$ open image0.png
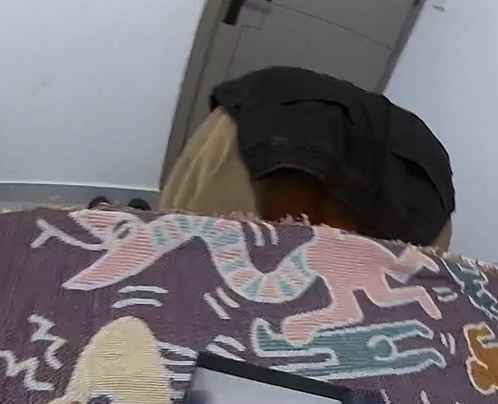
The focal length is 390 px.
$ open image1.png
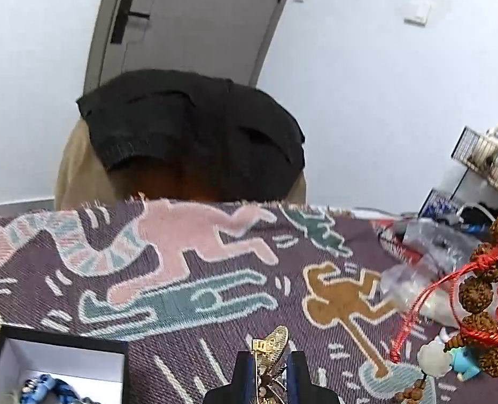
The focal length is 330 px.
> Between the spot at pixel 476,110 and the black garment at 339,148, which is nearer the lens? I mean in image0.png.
the black garment at 339,148
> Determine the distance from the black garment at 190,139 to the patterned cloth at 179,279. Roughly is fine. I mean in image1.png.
0.34 m
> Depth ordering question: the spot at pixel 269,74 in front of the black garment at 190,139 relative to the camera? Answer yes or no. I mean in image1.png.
no
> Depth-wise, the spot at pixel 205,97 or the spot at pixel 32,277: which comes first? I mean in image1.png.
the spot at pixel 32,277
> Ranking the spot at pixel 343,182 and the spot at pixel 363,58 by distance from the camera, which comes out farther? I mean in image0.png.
the spot at pixel 363,58
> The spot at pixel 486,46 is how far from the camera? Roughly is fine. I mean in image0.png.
1.14 m
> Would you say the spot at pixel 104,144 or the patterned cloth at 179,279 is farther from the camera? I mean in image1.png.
the spot at pixel 104,144
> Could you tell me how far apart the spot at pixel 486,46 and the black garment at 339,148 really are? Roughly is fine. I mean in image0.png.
1.01 m
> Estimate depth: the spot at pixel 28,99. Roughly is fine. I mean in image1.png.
1.21 m
